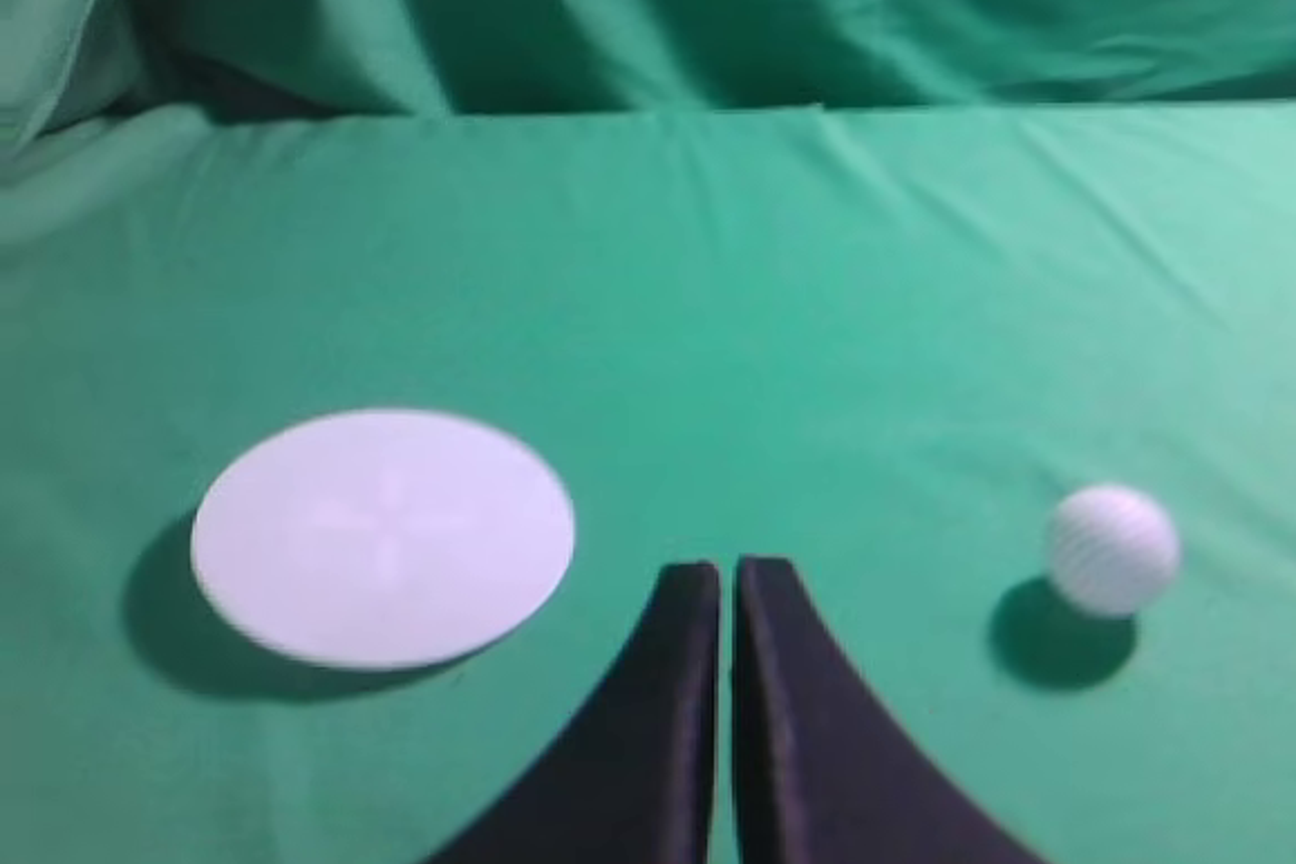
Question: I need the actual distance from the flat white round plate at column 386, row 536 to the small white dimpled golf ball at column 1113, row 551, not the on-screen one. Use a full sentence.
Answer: Measured in 3D, the distance from the flat white round plate to the small white dimpled golf ball is 9.0 in.

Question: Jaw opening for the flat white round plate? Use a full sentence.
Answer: Side to side, the width of the flat white round plate is about 4.6 in.

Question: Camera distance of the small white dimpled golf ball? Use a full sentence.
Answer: The camera sees the small white dimpled golf ball at a depth of 13.0 in.

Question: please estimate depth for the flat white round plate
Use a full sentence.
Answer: The flat white round plate lies at roughly 14.2 in from the camera.

